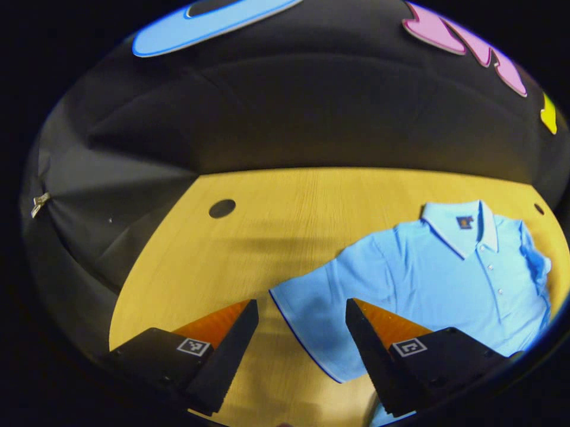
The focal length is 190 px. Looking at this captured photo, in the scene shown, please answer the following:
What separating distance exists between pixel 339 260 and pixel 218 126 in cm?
29.4

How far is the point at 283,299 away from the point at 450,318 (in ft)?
0.62

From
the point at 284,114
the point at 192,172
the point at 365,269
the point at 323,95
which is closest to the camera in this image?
the point at 365,269

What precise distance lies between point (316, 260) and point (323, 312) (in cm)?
7.1

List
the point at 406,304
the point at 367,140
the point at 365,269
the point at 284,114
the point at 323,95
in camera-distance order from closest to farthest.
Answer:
the point at 406,304, the point at 365,269, the point at 323,95, the point at 284,114, the point at 367,140

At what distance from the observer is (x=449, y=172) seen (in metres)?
0.31

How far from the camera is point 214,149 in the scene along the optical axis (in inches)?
13.13

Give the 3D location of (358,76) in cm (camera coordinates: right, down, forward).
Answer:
(8.9, -21.1, 17.7)

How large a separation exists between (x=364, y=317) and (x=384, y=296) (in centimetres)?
8.0

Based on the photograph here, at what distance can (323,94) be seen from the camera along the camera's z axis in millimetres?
216

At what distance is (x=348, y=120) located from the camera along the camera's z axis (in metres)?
0.25

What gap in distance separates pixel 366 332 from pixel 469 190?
428 mm

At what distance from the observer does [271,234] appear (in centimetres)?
25.9

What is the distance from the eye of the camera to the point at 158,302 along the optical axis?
193 mm

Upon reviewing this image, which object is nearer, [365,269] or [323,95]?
[365,269]

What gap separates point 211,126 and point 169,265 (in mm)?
257

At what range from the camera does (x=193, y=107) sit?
9.15 inches

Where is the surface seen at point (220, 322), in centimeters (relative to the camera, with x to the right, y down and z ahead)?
(-4.4, 7.9, 10.0)

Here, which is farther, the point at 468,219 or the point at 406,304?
the point at 468,219

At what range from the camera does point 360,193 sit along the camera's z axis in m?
0.30

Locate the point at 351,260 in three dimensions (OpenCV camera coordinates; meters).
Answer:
(0.075, 0.062, 0.205)

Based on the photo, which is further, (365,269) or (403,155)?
(403,155)

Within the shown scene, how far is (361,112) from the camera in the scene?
235 millimetres
